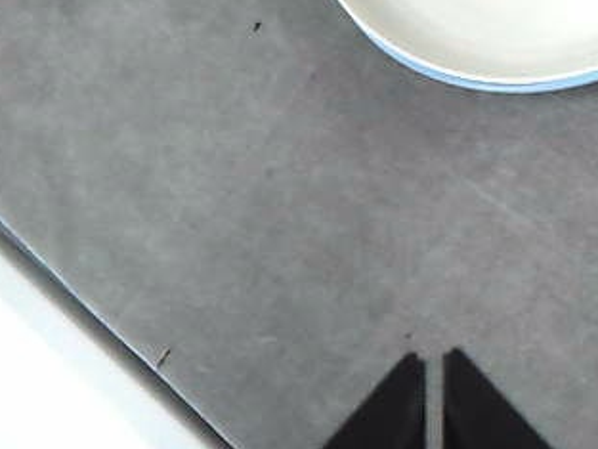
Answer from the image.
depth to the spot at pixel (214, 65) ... 42.0 cm
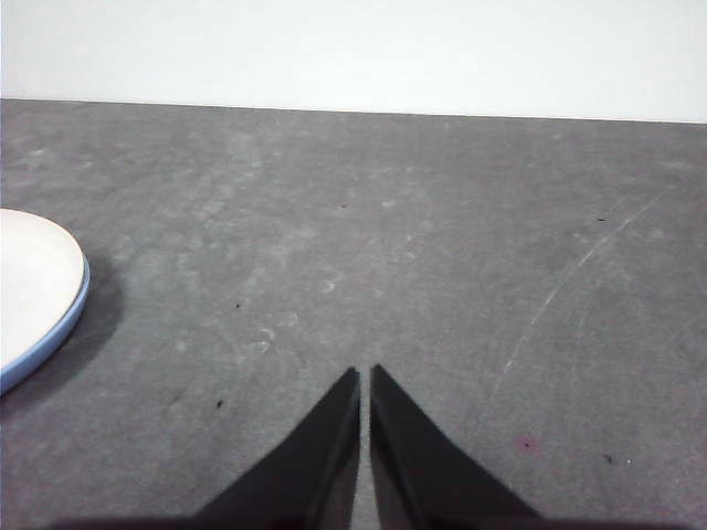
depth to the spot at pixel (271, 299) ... 34.2 cm
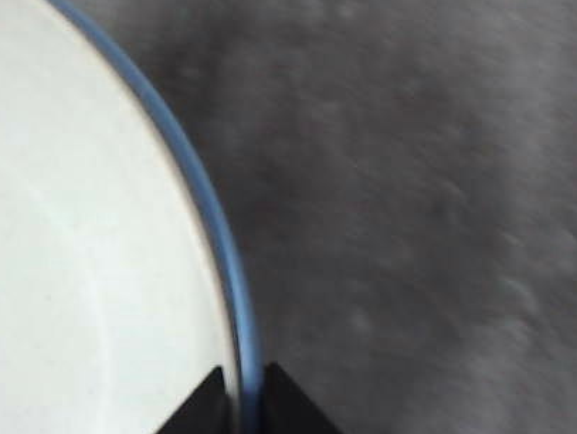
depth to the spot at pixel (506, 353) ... 20.4 cm
